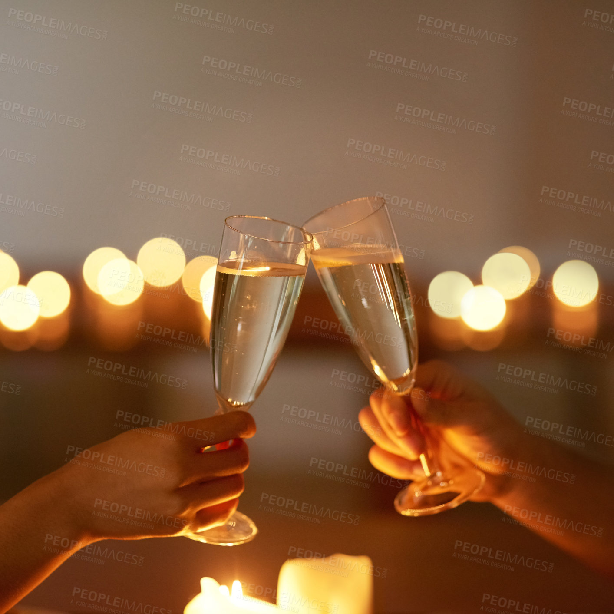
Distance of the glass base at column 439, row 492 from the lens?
About 47.9 cm.

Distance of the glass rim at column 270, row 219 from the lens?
About 43.4 cm.

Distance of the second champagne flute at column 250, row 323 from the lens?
About 43.5 cm.

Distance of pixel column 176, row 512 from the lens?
About 43.9 cm.

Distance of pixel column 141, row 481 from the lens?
About 44.1 cm.

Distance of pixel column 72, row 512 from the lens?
About 45.0 cm.

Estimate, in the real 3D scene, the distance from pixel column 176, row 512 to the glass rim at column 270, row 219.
About 18.1 cm.

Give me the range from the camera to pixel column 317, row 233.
About 45.6 cm.

